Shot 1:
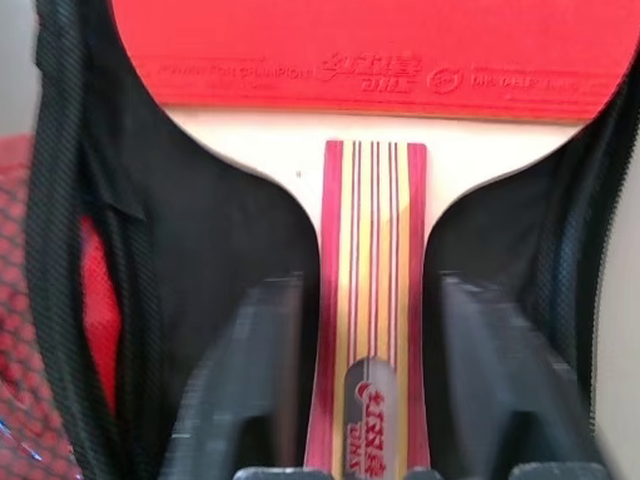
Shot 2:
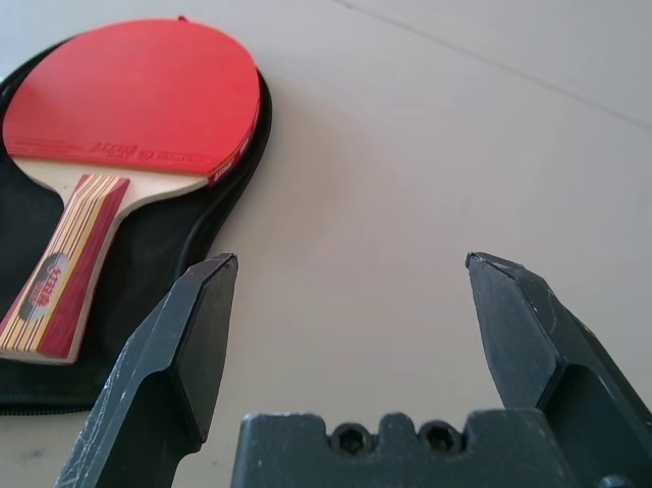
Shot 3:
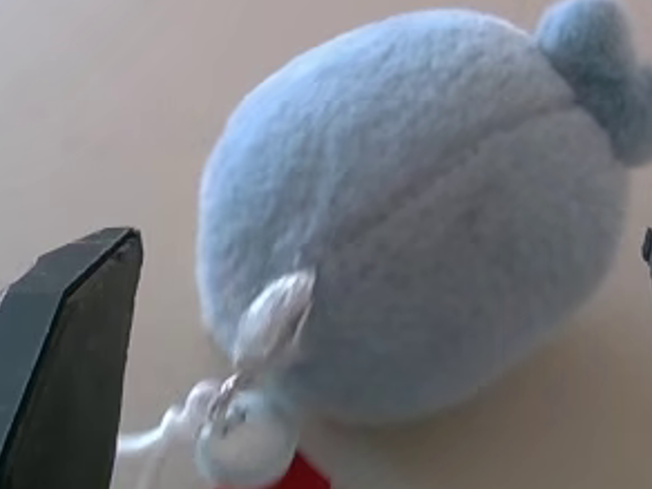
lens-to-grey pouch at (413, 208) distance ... 13 centimeters
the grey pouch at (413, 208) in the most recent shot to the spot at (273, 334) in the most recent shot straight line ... 3 centimeters
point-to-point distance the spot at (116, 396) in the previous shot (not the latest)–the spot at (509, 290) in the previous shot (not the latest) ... 9 centimeters
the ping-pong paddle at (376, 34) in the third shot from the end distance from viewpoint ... 11 centimeters
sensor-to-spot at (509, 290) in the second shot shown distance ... 10 centimeters
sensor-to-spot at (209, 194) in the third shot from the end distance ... 14 centimeters
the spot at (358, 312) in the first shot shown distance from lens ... 10 centimeters
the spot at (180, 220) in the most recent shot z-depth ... 22 centimeters
